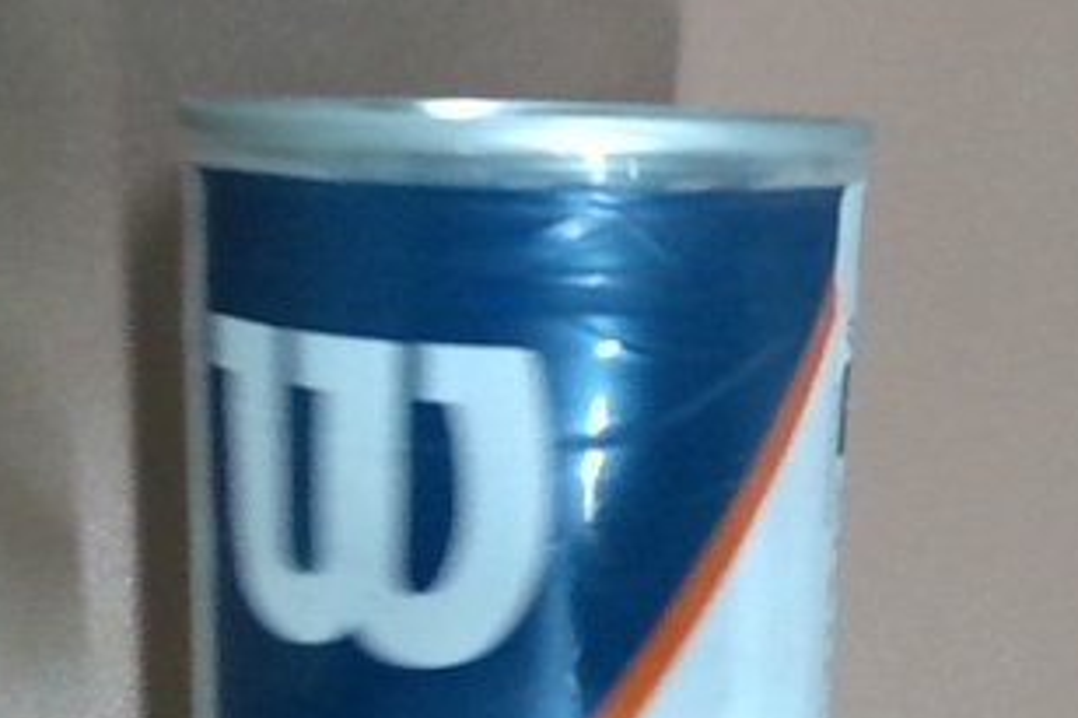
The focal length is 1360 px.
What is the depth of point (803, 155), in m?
0.12
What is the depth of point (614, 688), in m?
0.12
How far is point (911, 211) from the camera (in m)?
0.21
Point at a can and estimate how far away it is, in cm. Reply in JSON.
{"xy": [526, 653], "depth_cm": 11.5}
